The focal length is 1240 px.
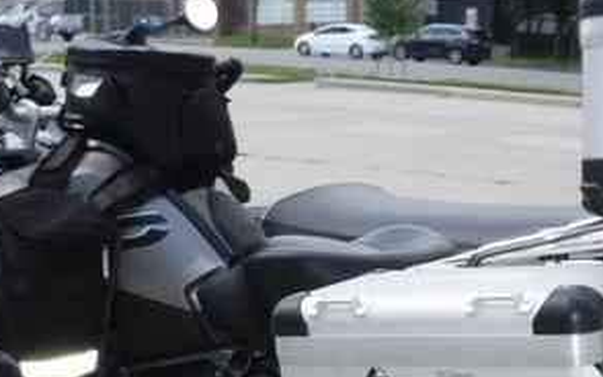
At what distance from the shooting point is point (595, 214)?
2658 millimetres

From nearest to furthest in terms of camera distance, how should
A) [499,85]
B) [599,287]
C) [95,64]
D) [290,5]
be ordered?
[599,287]
[95,64]
[499,85]
[290,5]

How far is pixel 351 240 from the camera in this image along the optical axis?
10.9ft

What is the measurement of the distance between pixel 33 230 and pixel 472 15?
56678 mm

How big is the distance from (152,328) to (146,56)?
2.32 ft

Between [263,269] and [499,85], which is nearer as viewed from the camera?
[263,269]

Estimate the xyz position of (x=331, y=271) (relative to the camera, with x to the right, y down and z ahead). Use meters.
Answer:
(0.07, 0.19, 2.82)

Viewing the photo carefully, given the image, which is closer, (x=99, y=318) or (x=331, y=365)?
(x=331, y=365)

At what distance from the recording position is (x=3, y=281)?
314cm

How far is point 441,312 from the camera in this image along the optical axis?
2.28m

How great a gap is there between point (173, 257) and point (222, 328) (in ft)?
0.81

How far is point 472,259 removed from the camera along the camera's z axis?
2.65 m

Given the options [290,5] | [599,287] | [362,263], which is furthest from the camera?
[290,5]

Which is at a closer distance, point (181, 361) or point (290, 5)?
point (181, 361)

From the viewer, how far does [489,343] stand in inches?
87.2

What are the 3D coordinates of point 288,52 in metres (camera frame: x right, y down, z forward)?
(-0.50, -5.20, 47.86)

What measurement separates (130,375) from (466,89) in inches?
806

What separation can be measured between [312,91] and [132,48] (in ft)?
67.3

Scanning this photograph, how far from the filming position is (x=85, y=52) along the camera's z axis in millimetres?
3303

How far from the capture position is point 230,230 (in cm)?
324

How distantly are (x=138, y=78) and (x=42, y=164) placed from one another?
36 cm

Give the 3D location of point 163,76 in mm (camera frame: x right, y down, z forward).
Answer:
(-362, -292, 3286)

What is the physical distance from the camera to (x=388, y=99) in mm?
21965
